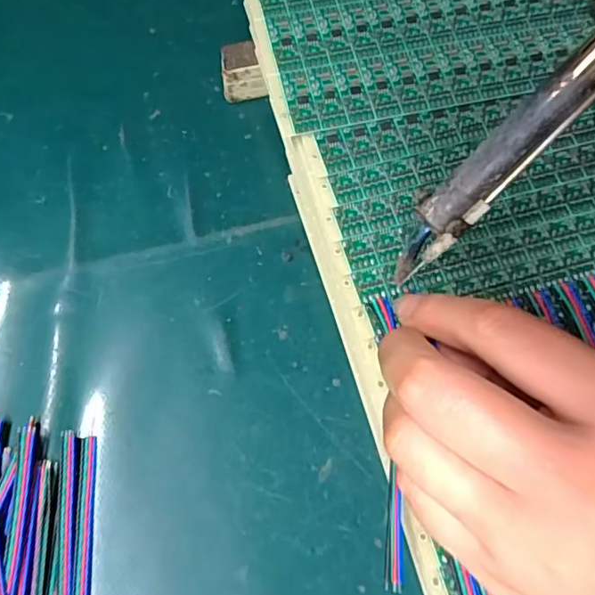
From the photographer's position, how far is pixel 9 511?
217 mm

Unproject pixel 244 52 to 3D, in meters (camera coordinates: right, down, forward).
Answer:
(-0.027, -0.125, 0.263)

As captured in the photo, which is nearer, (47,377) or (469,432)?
(469,432)

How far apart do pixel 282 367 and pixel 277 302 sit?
0.096ft

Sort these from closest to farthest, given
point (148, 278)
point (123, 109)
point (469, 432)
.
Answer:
1. point (469, 432)
2. point (148, 278)
3. point (123, 109)

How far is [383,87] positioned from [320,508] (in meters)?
0.177

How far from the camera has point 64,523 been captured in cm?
22.4

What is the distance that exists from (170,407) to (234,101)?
161 millimetres

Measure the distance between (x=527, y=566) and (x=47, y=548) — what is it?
169 mm

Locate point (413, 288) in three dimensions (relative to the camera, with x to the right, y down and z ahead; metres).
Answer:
(0.046, -0.005, 0.227)

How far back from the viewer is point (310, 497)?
236 mm

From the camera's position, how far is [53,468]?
22.8cm

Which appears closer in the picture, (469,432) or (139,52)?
(469,432)

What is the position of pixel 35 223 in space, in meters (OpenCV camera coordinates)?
(-0.130, -0.037, 0.259)

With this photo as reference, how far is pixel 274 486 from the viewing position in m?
0.236

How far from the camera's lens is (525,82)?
0.241m

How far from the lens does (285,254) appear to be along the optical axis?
0.865ft

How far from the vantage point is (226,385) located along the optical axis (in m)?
0.245

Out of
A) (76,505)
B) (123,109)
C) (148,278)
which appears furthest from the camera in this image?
(123,109)

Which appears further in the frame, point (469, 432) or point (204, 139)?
point (204, 139)

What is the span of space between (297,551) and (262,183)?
0.161 meters

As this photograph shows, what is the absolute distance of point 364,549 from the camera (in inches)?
9.11

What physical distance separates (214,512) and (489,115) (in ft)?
0.661
